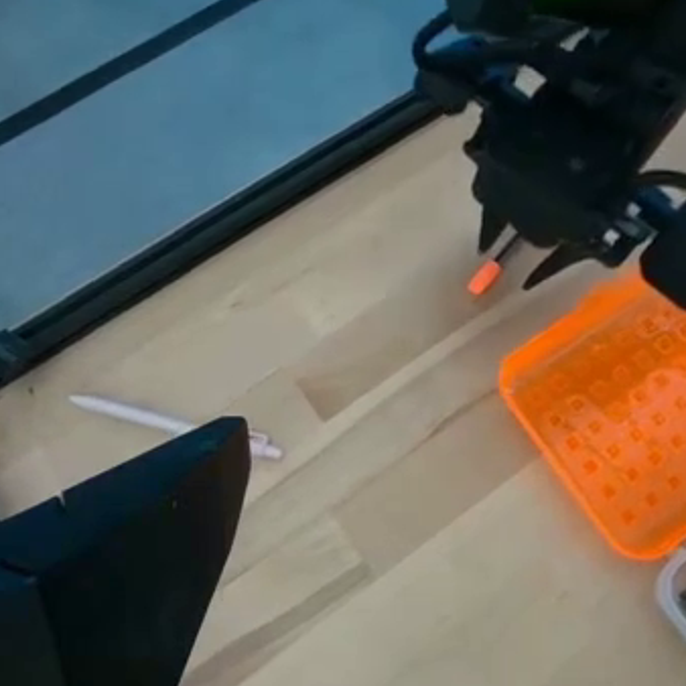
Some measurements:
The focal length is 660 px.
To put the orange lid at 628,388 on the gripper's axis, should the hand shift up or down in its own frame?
For pointing at the orange lid at 628,388, the required vertical shift in the gripper frame is down.
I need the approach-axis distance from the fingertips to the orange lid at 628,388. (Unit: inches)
The orange lid at 628,388 lies ahead of the gripper tips, along the gripper axis, by 10.6 inches.
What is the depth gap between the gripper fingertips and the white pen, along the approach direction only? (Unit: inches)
Counting only the direction the gripper points, the white pen is ahead of the jaw tips by 10.9 inches.
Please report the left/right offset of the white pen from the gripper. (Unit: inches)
The arm's lateral step to align the jaws with the white pen is 8.7 inches left.
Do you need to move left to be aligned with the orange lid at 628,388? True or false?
false
